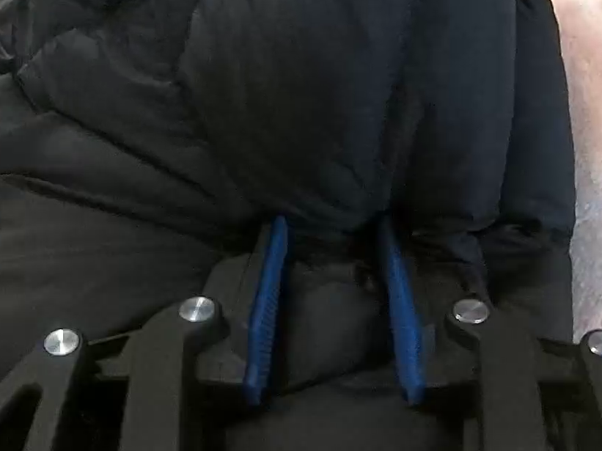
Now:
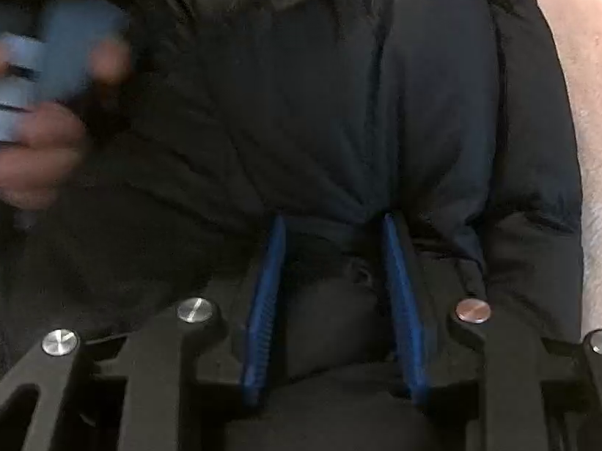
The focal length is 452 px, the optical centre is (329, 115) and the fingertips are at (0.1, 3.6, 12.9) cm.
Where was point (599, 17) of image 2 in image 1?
[573, 21]
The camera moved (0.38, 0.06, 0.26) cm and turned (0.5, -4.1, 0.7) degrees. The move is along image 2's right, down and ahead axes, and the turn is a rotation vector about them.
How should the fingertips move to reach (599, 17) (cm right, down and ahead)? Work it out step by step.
Same point in image 1: (573, 21)
Lens distortion: too large to triangulate
Estimated depth ≈ 14.5 cm
Right of the camera ≈ 10.2 cm
Down from the camera ≈ -3.7 cm
Offset = (right, down, depth) − fingertips = (10.2, -3.7, 14.5) − (0.1, 3.6, 12.9) = (10.1, -7.3, 1.6) cm
Between the fingers? no
